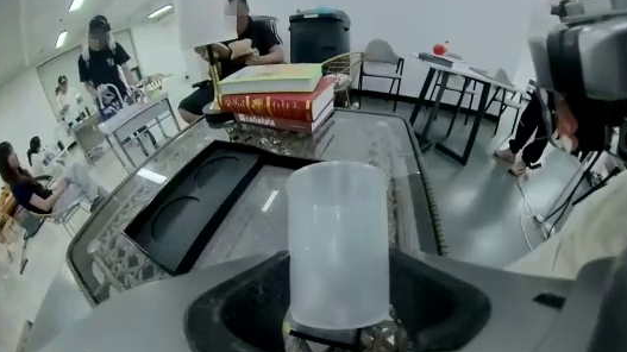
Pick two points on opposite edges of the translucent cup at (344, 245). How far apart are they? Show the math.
True size ≈ 5.1 cm
Opposite edges: (288, 247), (390, 244)
Size in pixels = sqrt((390 - 288)^2 + (247 - 244)^2) = 102 px
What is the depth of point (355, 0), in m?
1.656
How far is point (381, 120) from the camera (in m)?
0.471
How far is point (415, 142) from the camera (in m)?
0.387
